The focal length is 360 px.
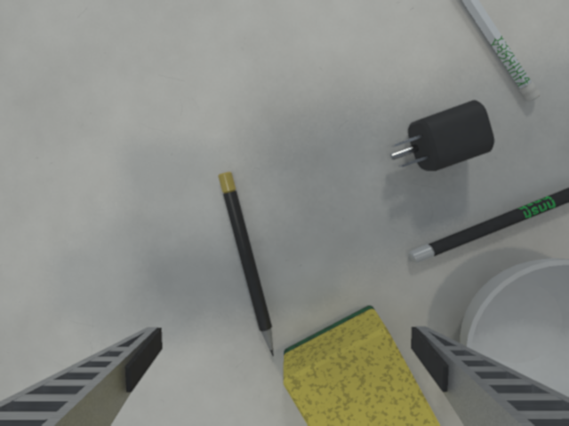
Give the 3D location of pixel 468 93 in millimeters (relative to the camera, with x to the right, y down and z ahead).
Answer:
(117, -76, 226)

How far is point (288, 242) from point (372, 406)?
0.361 ft

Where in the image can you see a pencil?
[502, 50]

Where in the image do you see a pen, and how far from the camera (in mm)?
(246, 256), 230 mm

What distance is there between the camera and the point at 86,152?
232 millimetres

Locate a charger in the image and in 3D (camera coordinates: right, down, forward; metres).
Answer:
(448, 137), at (0.091, -0.042, 0.196)

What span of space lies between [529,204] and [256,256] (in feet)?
0.590

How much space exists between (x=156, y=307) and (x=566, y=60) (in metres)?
0.311

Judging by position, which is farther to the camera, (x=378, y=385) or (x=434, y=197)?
(x=434, y=197)

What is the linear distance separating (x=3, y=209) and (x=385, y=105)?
26.1cm

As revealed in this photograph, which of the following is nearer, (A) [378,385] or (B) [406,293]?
(A) [378,385]

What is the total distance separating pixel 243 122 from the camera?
22.9cm

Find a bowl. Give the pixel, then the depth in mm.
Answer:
(524, 321), 239 mm

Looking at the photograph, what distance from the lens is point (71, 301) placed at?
9.61 inches

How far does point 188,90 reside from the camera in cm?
22.7

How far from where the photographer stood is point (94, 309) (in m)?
0.245

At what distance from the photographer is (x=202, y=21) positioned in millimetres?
222

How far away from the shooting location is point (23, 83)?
22.7 centimetres

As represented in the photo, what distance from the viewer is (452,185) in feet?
0.765

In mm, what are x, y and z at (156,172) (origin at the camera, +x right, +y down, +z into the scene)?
(-84, -27, 233)

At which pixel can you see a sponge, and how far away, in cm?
[354,376], 20.8 cm
